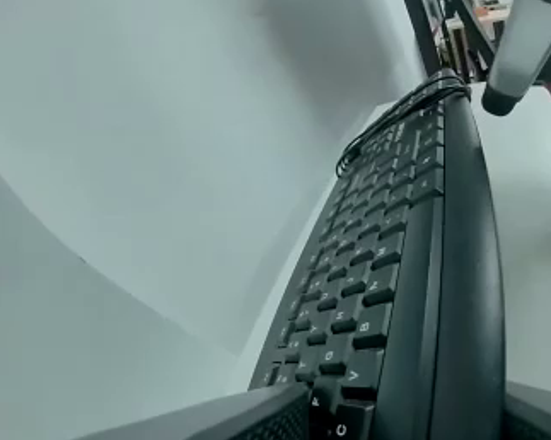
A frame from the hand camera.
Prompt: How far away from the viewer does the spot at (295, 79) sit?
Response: Roughly 61.7cm from the viewpoint.

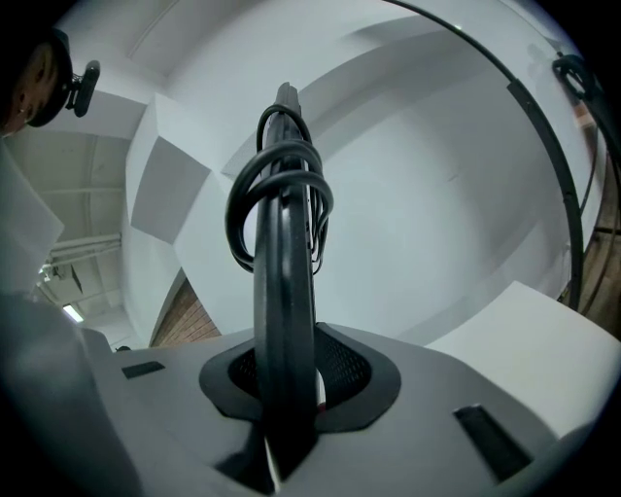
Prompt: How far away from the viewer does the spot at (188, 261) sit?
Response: Roughly 46.5cm from the viewpoint.

